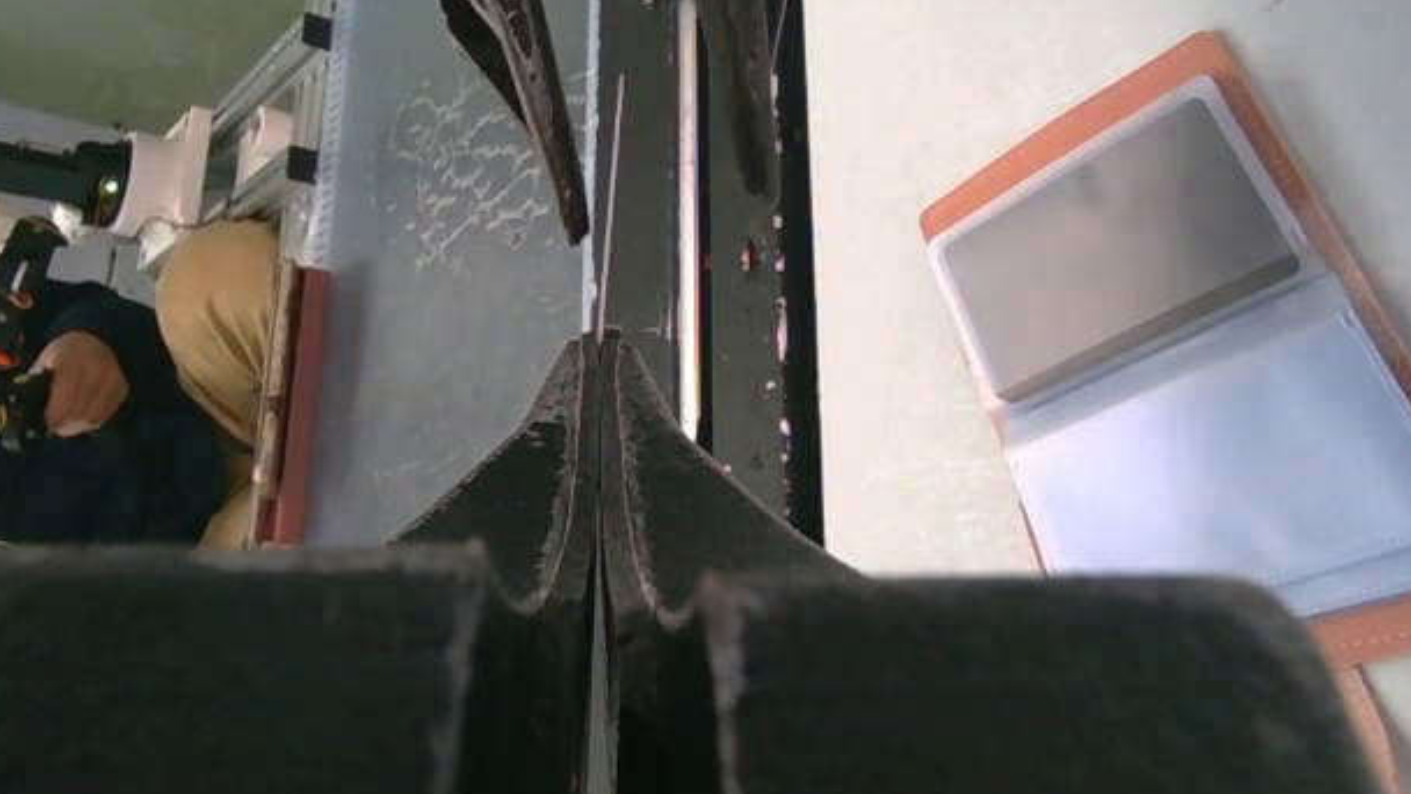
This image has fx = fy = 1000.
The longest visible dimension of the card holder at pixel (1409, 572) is 159 millimeters.
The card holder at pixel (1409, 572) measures 102 millimeters across.
